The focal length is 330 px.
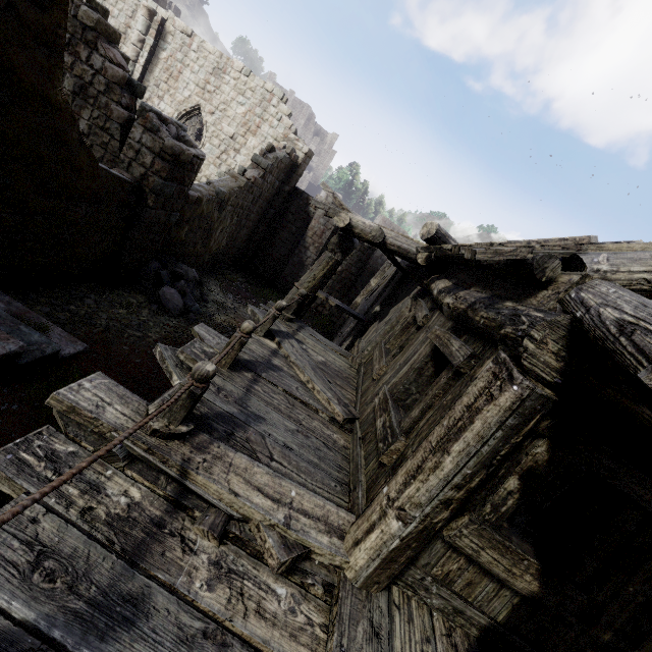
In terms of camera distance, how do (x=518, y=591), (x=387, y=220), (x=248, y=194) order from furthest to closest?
(x=387, y=220) > (x=248, y=194) > (x=518, y=591)

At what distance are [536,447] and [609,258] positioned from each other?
166cm

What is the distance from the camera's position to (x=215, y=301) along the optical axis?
1295 cm

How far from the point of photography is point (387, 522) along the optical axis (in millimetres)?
2676

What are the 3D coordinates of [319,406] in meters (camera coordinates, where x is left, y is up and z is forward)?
(0.10, -1.20, 4.84)

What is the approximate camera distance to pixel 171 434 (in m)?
2.93

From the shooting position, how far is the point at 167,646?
6.38 feet

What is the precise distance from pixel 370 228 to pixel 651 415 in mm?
5390

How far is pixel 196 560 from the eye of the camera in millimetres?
2416

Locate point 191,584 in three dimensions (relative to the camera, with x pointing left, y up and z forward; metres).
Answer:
(0.94, -1.80, 2.27)

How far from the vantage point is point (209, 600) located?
7.37 ft

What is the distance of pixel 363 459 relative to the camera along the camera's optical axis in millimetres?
4055

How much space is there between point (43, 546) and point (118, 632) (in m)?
0.69

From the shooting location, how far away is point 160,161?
28.2ft

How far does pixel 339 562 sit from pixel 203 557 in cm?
112

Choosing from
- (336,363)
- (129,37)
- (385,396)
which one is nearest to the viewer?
(385,396)

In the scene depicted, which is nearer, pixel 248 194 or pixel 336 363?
pixel 336 363

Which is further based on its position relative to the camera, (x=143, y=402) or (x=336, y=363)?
(x=336, y=363)

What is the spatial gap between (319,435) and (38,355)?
5005mm

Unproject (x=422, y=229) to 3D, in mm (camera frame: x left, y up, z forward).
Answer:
(-2083, 2083, 7055)

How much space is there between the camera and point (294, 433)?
410 centimetres

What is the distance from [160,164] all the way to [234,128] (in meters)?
10.9
